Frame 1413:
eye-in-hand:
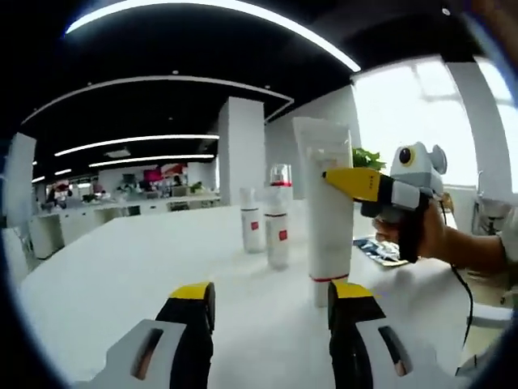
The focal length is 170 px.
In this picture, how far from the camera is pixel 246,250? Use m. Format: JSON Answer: {"result_m": 0.32}
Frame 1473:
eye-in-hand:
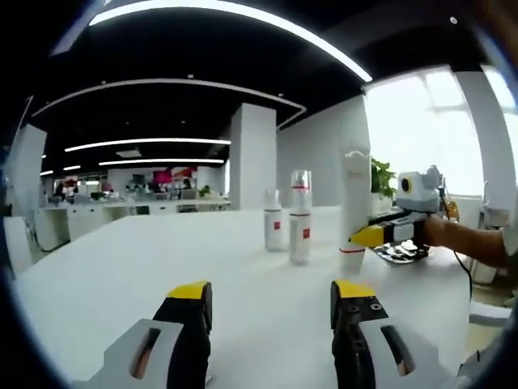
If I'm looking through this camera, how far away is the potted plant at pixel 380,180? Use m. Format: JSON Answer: {"result_m": 0.83}
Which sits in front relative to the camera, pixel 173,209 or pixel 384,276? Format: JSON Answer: {"result": "pixel 384,276"}
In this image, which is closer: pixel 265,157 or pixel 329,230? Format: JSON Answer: {"result": "pixel 329,230"}
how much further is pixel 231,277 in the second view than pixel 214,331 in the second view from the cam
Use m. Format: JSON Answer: {"result_m": 0.11}
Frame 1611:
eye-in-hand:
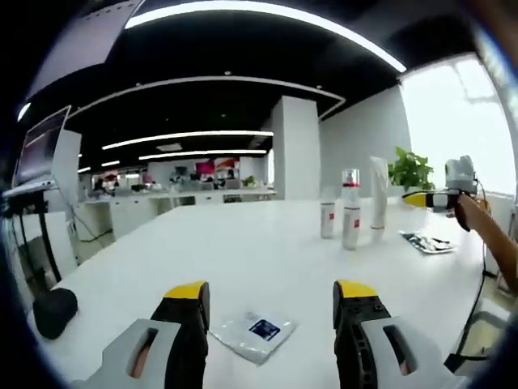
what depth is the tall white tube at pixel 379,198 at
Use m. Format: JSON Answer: {"result_m": 0.31}
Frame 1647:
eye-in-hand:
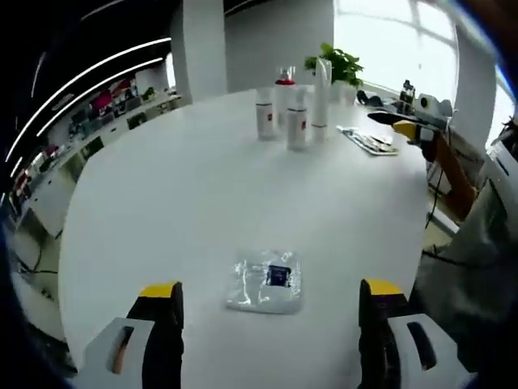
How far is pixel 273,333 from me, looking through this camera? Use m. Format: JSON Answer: {"result_m": 0.11}
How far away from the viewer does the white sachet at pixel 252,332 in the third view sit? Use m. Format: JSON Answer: {"result_m": 0.12}
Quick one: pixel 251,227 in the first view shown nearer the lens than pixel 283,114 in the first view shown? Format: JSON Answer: {"result": true}
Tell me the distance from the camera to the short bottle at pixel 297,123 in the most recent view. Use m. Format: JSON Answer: {"result_m": 0.28}
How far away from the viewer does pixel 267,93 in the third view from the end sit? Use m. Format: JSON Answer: {"result_m": 2.58}
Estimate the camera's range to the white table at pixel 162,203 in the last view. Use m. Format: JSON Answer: {"result_m": 0.23}
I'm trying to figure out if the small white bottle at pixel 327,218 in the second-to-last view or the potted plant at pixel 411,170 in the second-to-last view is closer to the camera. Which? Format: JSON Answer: {"result": "small white bottle"}
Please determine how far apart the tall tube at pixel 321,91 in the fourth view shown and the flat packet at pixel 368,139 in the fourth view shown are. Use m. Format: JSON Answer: {"result_m": 0.19}
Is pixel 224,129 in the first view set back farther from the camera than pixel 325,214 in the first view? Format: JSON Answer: {"result": true}
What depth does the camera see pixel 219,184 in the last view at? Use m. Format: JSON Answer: {"result_m": 0.26}
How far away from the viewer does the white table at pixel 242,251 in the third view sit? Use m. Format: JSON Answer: {"result_m": 0.32}
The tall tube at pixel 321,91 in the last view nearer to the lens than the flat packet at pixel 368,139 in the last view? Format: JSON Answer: {"result": true}
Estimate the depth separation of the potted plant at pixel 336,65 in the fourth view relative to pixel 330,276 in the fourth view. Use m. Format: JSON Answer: {"result_m": 0.53}
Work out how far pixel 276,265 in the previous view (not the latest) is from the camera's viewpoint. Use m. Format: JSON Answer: {"result_m": 0.27}
